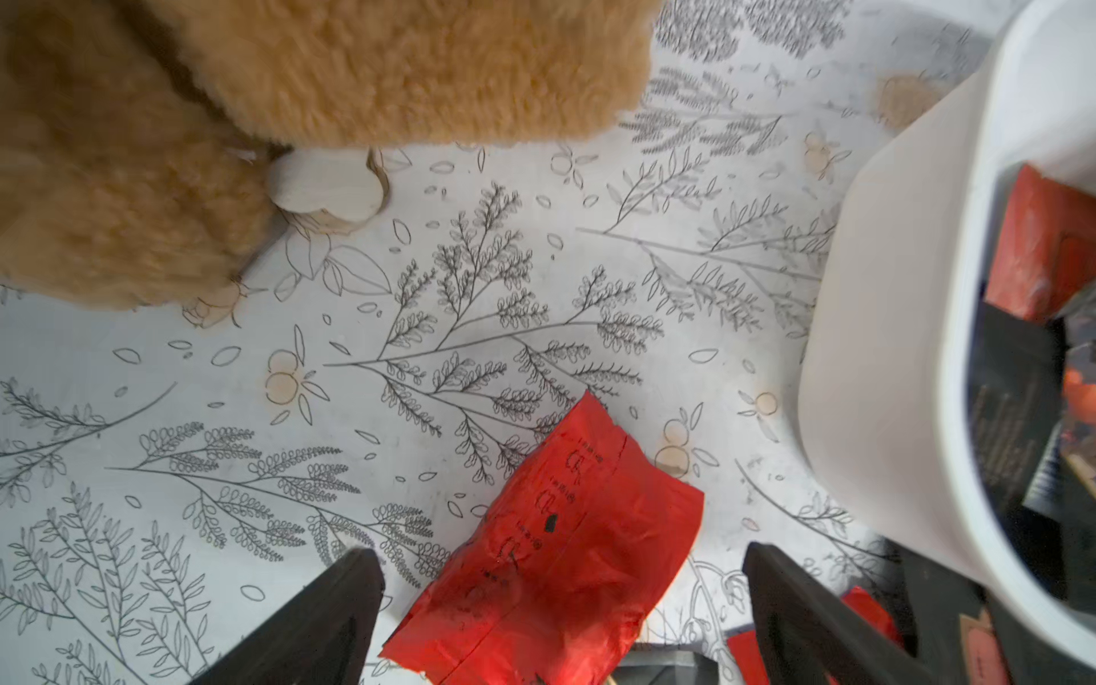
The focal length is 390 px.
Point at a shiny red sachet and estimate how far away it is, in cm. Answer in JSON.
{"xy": [534, 607], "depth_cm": 10.7}
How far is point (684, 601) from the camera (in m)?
0.13
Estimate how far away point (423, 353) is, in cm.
13.7
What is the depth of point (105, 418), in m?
0.13
